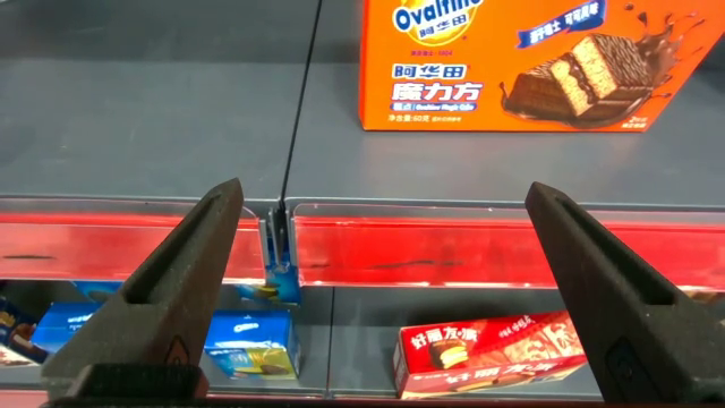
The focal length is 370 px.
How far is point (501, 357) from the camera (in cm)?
45.9
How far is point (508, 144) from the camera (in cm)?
23.1
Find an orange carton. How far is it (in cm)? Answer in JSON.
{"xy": [560, 66], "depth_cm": 20.4}
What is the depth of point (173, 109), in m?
0.248
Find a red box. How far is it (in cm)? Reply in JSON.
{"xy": [465, 356], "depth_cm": 45.9}
